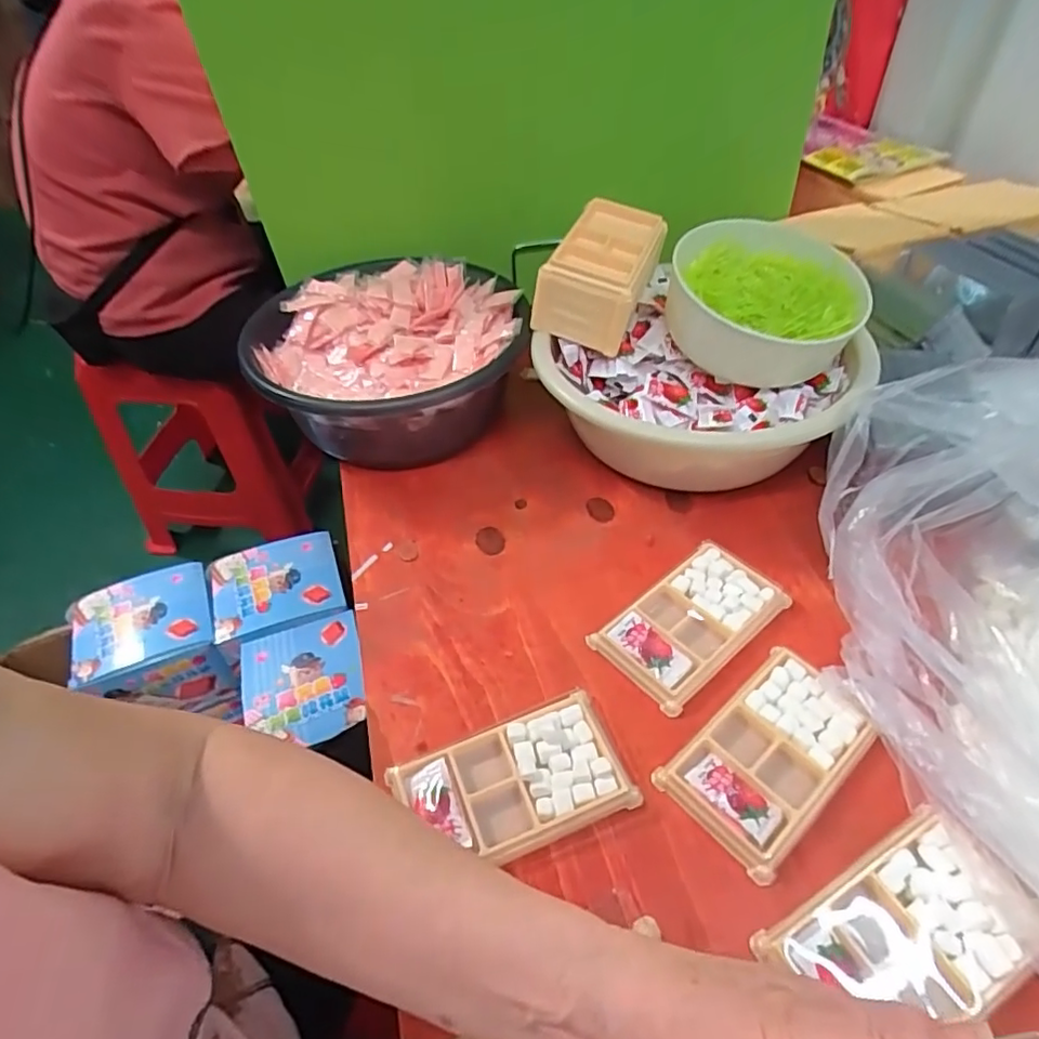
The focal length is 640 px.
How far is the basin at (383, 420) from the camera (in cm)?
62.2
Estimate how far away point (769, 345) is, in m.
0.516
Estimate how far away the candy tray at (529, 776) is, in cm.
38.9
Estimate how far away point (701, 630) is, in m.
0.457
